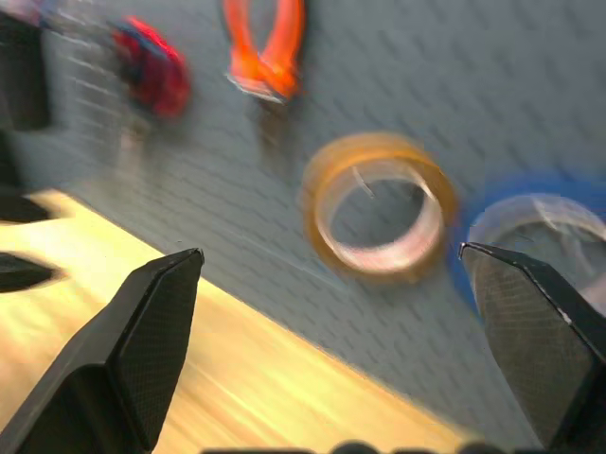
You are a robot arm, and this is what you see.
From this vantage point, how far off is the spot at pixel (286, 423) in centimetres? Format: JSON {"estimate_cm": 32.4}
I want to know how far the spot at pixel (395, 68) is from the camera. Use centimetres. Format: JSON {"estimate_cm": 23.1}
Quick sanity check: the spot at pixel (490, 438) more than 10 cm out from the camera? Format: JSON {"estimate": true}
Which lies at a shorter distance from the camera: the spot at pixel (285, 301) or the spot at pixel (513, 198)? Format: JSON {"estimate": "spot at pixel (513, 198)"}
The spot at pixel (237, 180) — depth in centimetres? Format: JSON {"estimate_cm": 35.0}
